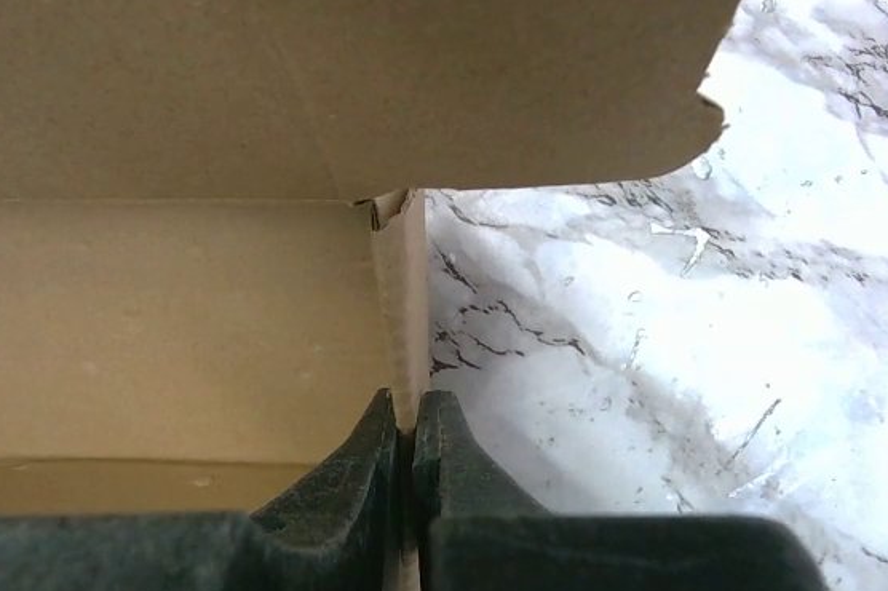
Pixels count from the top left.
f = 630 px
**Question:** Right or left: which way to slide the gripper toward the box at 165,328?
**Answer:** left

**Question:** Along the gripper's pointing direction, how far is the fingertip plane from the box at 165,328 (meters)?
**Answer:** 0.025

